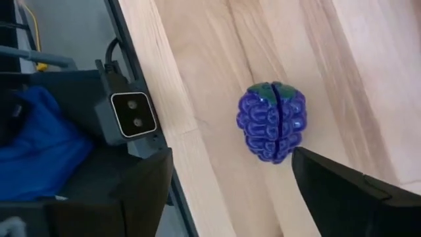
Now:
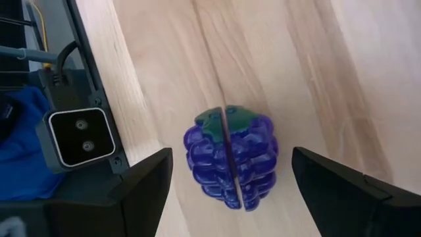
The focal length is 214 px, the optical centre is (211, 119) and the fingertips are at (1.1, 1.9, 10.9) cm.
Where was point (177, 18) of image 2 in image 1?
[214, 17]
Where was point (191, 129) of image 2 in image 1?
[246, 96]
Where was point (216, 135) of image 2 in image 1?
[270, 99]
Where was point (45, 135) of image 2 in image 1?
[107, 111]
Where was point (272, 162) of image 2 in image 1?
[302, 125]
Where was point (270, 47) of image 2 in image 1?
[290, 40]
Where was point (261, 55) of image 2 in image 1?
[284, 46]
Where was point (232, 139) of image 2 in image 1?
[282, 103]
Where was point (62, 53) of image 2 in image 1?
[110, 48]
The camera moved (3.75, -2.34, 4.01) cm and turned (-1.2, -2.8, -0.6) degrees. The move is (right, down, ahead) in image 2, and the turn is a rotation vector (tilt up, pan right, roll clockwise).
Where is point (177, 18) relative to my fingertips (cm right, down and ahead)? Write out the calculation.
Same point in image 1: (214, 17)
Lens distortion: small
Without the rotation = (214, 17) rotated by (1.2, 2.8, 0.6) degrees = (226, 11)
Parallax in x = 226 - 177 = 49 px
Pixels from centre = 226 - 211 = 15 px
Depth = (focal length * move right - pixels from centre * move ahead) / parallax = (214 * 3.75 - 15 * 4.01) / 49 = (802.5 - 60.15) / 49 = 742.35 / 49 = 15.2 cm
Right of the camera = (x - centre x) * depth / focal length = (177 - 211) * 15.2 / 214 = -2.4 cm
Down from the camera = (y - centre y) * depth / focal length = (18 - 119) * 15.2 / 214 = -7.2 cm
From the fingertips = (right, down, depth) - fingertips = (-2.4, -7.2, 15.2) - (1.1, 1.9, 10.9) = (-3.5, -9.1, 4.3) cm
Is that point where the fingertips would close? no
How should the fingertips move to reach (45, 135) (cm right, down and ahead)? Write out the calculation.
Same point in image 1: (107, 111)
Lens distortion: small
Without the rotation = (107, 111) rotated by (1.2, 2.8, 0.6) degrees = (120, 106)
Parallax in x = 120 - 45 = 75 px
Pixels from centre = 120 - 211 = -91 px
Depth = (focal length * move right - pixels from centre * move ahead) / parallax = (214 * 3.75 - (-91) * 4.01) / 75 = (802.5 - (-364.91)) / 75 = 1167.41 / 75 = 15.6 cm
Right of the camera ~ -12.3 cm
Down from the camera ~ 1.1 cm
From the fingertips = (right, down, depth) - fingertips = (-12.3, 1.1, 15.6) - (1.1, 1.9, 10.9) = (-13.4, -0.8, 4.7) cm
Is that point where the fingertips would close? no
